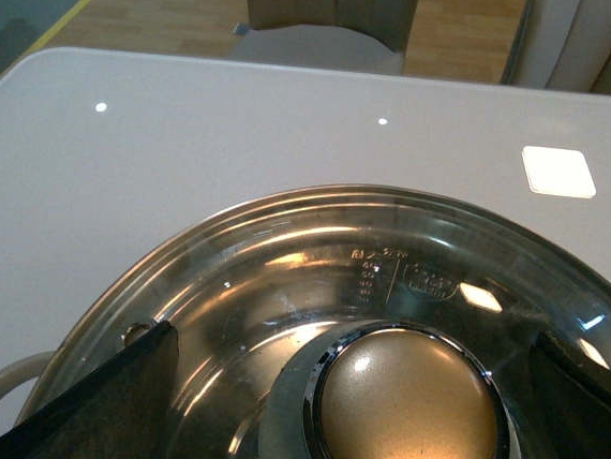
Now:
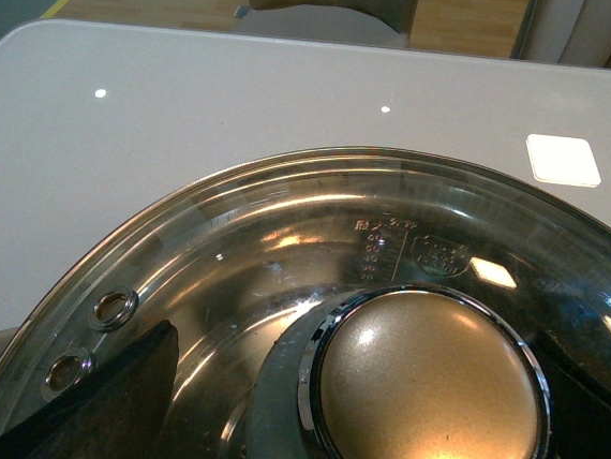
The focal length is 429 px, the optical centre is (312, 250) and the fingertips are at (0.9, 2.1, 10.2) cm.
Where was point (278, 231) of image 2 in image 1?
[281, 260]
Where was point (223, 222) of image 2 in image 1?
[231, 253]
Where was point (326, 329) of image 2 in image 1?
[326, 361]
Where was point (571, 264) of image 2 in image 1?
[549, 292]
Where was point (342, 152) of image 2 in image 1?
[340, 189]
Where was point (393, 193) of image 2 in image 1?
[387, 226]
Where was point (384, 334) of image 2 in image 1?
[373, 367]
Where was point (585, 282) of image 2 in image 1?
[562, 309]
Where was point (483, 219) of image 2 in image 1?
[469, 250]
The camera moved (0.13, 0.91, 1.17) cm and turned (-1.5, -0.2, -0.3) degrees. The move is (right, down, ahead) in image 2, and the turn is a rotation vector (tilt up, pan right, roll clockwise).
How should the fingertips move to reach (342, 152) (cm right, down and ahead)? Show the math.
Match in image 1: (340, 189)
Lens distortion: small
With the camera's turn undone = (340, 189) rotated by (1.5, 0.2, 0.3) degrees = (342, 178)
Parallax in y = 178 - 152 = 26 px
Pixels from centre = 178 - 250 = -72 px
Depth = (focal length * move down - pixels from centre * move ahead) / parallax = (429 * 0.91 - (-72) * 1.17) / 26 = (390.39 - (-84.24)) / 26 = 474.63 / 26 = 18.3 cm
Right of the camera = (x - centre x) * depth / focal length = (342 - 312) * 18.3 / 429 = 1.3 cm
Down from the camera = (y - centre y) * depth / focal length = (152 - 250) * 18.3 / 429 = -4.2 cm
From the fingertips = (right, down, depth) - fingertips = (1.3, -4.2, 18.3) - (0.9, 2.1, 10.2) = (0.4, -6.3, 8.1) cm
Between the fingers? no
